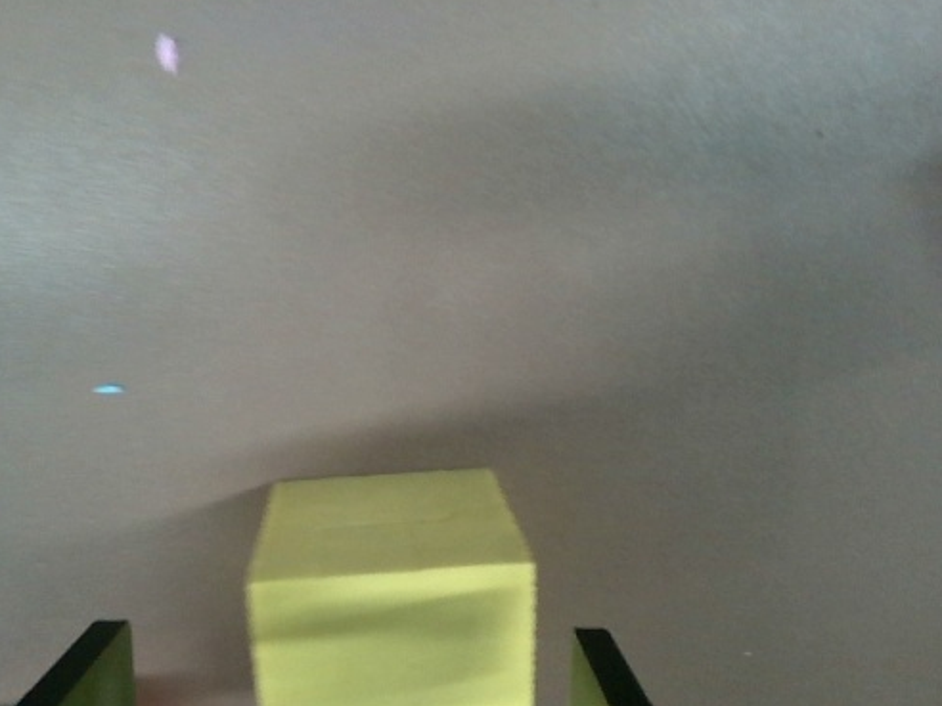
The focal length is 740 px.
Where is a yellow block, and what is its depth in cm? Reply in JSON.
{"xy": [387, 632], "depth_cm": 16.7}
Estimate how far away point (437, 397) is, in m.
0.215
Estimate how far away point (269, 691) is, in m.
0.170
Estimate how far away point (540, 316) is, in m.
0.210
